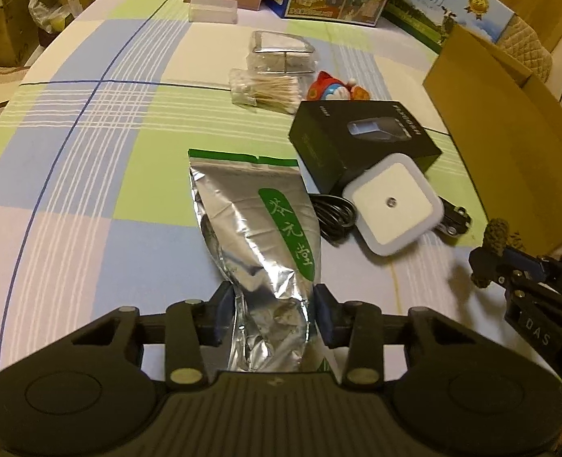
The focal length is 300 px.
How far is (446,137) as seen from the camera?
1.152 ft

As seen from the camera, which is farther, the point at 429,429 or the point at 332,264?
the point at 332,264

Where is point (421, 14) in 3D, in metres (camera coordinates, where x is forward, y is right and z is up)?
(0.483, 0.309, 0.460)

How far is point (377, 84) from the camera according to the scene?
36.8 cm

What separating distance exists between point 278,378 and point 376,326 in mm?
38

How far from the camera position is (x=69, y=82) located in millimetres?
249

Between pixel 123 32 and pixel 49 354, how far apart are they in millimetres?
427

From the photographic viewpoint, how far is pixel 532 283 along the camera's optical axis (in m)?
0.14

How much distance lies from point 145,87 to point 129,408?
30.7cm

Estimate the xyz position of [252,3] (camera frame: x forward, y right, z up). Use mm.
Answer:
(394, -45, 367)

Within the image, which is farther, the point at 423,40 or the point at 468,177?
the point at 423,40

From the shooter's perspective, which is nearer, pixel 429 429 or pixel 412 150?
pixel 429 429

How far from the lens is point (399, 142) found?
24.3 cm

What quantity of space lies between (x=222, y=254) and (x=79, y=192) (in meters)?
0.15

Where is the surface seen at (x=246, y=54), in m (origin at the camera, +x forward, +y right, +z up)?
(0.332, -0.043, 0.216)

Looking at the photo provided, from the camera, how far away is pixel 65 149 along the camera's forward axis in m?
0.21

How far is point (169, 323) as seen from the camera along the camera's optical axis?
0.08m

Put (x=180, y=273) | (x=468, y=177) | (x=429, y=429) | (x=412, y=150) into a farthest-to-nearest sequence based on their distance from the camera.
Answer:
1. (x=468, y=177)
2. (x=412, y=150)
3. (x=180, y=273)
4. (x=429, y=429)

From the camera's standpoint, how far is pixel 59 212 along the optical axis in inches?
7.25

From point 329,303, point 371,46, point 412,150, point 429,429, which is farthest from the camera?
point 371,46

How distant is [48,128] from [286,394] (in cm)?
30.4

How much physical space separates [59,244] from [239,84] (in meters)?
0.21

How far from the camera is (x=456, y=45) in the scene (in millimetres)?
314
